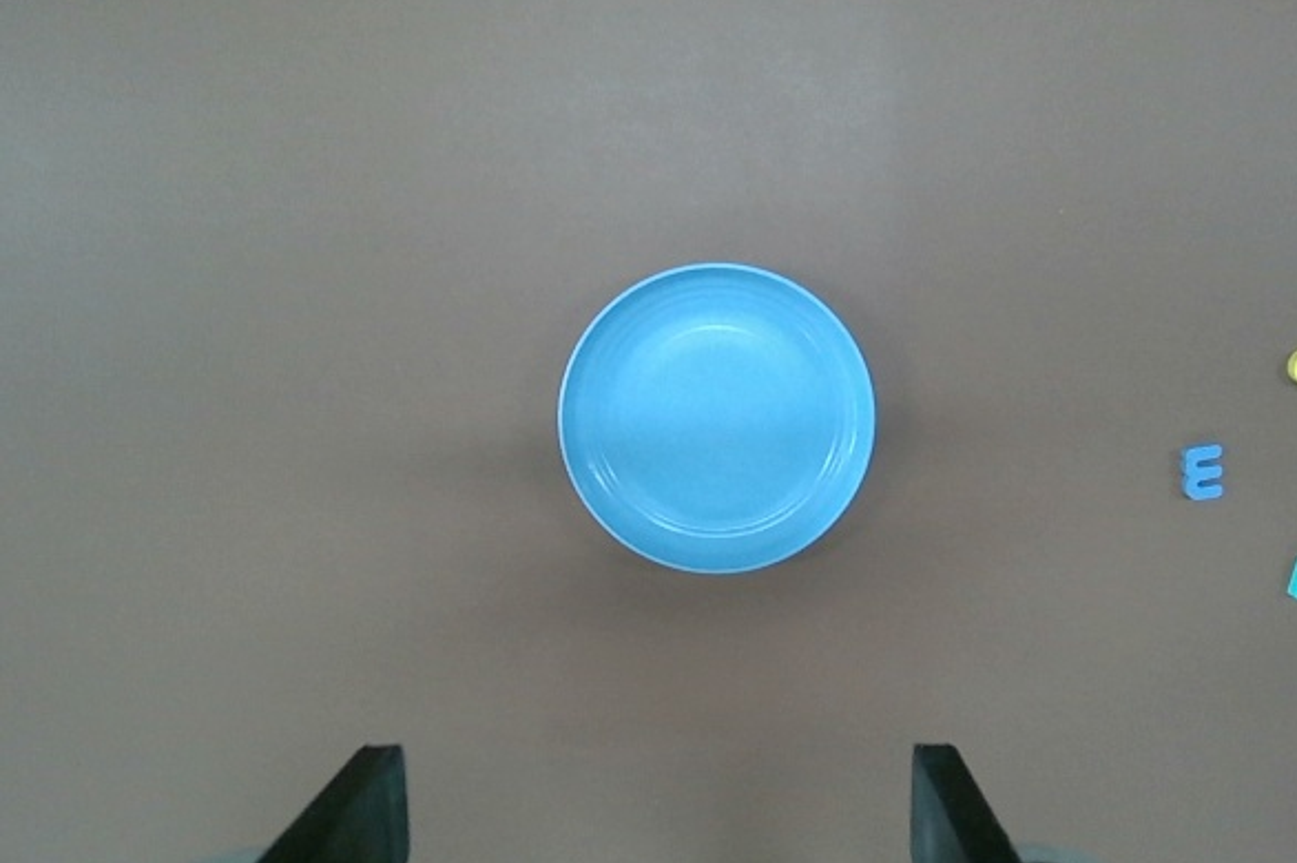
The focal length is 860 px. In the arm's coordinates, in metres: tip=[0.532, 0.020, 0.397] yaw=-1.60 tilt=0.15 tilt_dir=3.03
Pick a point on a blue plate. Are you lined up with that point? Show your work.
Blue plate: at (713, 419)
Where the gripper would land: (705, 387)
Offset right in the image ≈ 0.005 m
Offset up in the image ≈ -0.021 m
Image right, in the arm's axes = (cos(yaw), sin(yaw)) = (cos(-1.60), sin(-1.60)) = (-0.029, -1.000)
Image up, in the arm's axes = (-sin(yaw), cos(yaw)) = (1.000, -0.029)
Move = offset right × image right + offset up × image up = 0.005 × (-0.029, -1.000) + (-0.021) × (1.000, -0.029) = (-0.021, -0.004) m
New position = tip + move = (0.532, 0.020) + (-0.021, -0.004) = (0.511, 0.016) m
Length of the move = √((-0.021)² + (-0.004)²) = 0.021 m
Lined up (within 0.02 m)? 0.021 ≥ 0.02, so no
